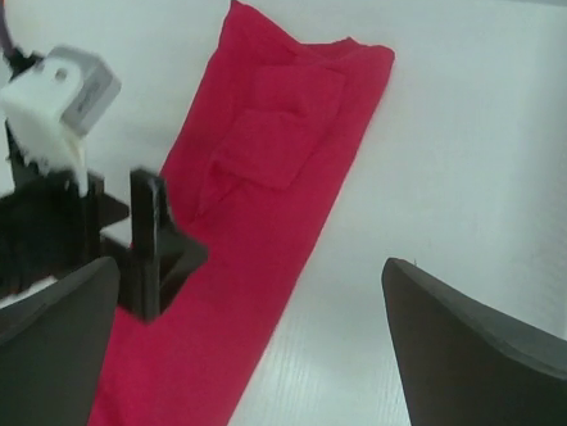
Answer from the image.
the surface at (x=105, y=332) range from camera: 14 centimeters
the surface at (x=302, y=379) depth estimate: 47 centimeters
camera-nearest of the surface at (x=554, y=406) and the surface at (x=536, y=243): The surface at (x=554, y=406)
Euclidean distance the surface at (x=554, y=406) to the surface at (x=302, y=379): 42 centimeters
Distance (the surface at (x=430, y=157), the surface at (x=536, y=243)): 12 centimeters
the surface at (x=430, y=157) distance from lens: 50 centimeters
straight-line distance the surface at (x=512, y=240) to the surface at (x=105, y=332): 42 centimeters
